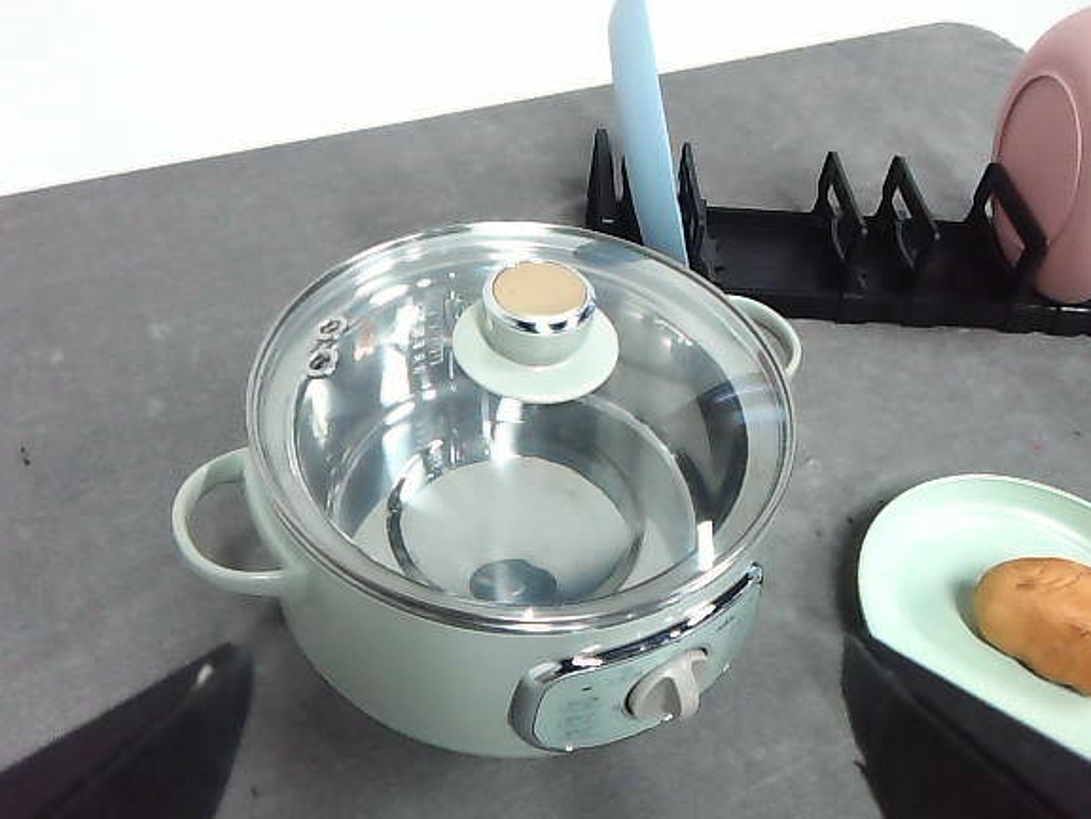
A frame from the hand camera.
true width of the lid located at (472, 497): 23.8 centimeters
